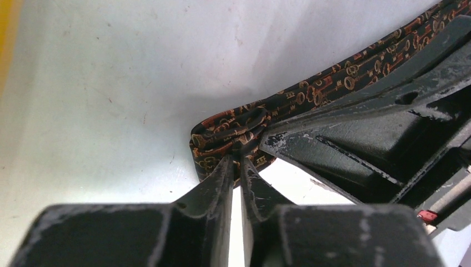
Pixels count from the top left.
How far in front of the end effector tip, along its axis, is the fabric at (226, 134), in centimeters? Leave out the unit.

1.0

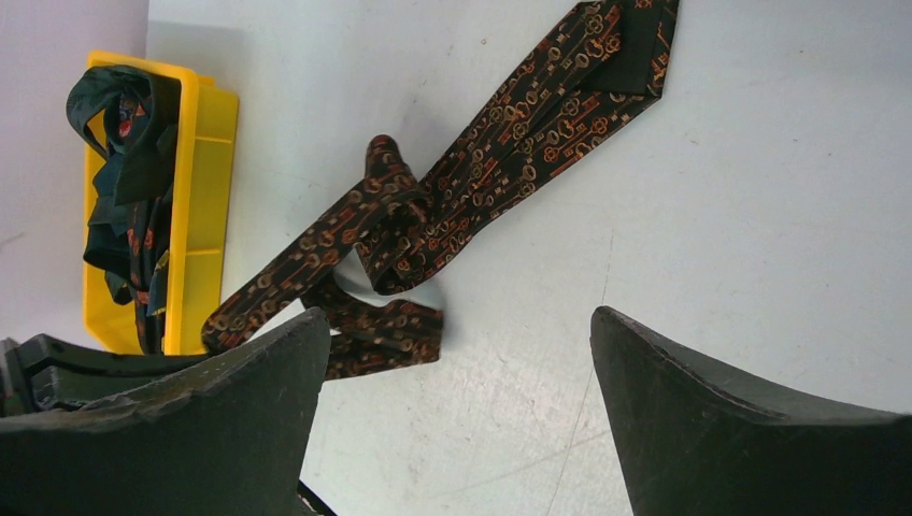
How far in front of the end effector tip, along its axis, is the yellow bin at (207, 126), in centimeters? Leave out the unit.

31.9

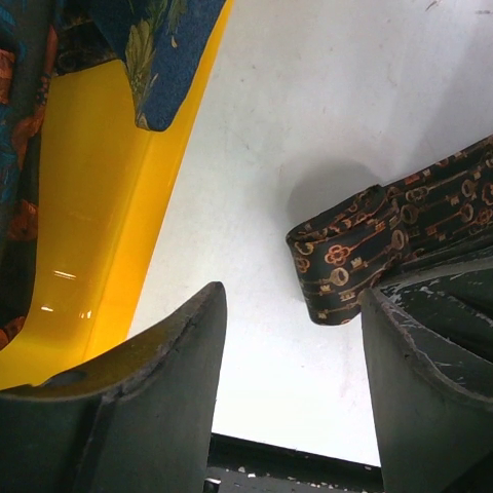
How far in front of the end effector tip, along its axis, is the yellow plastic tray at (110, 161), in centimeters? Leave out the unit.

7.1

